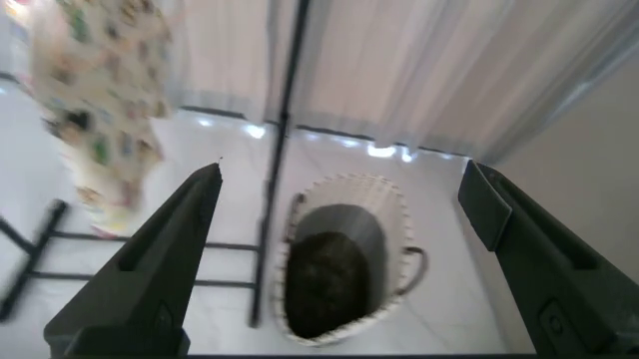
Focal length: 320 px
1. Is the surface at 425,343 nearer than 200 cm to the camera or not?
Yes.
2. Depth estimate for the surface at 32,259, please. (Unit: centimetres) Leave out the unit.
98.3
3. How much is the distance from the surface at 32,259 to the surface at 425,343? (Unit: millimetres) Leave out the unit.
1306
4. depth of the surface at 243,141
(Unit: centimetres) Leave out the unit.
148.9
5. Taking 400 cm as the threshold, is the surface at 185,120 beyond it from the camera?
No.
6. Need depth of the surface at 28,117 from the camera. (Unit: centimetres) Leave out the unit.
131.1
